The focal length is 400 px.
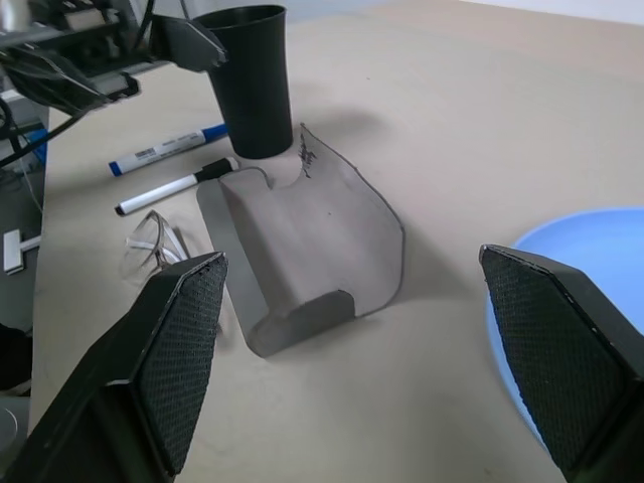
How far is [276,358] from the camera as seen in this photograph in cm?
20.8

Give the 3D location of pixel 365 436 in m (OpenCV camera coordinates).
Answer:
(0.024, 0.086, 0.172)

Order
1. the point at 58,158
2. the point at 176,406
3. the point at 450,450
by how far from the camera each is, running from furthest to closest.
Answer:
the point at 58,158, the point at 450,450, the point at 176,406

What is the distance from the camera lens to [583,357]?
6.4 centimetres

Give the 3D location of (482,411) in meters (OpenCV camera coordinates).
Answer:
(0.076, 0.076, 0.173)

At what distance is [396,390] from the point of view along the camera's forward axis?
0.608ft

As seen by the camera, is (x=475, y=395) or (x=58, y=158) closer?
(x=475, y=395)

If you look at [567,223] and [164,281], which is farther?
[567,223]

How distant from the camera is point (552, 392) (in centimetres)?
7.1

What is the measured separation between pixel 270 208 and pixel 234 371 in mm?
137

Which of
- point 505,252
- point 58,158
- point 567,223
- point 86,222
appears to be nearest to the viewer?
point 505,252

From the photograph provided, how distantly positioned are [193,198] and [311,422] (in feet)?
0.729

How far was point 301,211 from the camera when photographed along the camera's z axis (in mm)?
299

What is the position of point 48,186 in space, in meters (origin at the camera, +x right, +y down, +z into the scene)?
(-0.259, -0.052, 0.388)

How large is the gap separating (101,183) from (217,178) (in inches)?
4.94

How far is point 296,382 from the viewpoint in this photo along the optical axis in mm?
196

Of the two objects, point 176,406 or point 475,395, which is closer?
point 176,406

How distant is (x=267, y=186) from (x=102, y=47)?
0.477 ft

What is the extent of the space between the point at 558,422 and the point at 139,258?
10.78 inches

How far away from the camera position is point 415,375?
190 mm

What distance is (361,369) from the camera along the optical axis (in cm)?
19.7

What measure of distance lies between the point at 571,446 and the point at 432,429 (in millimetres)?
114

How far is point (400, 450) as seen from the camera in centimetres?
16.5
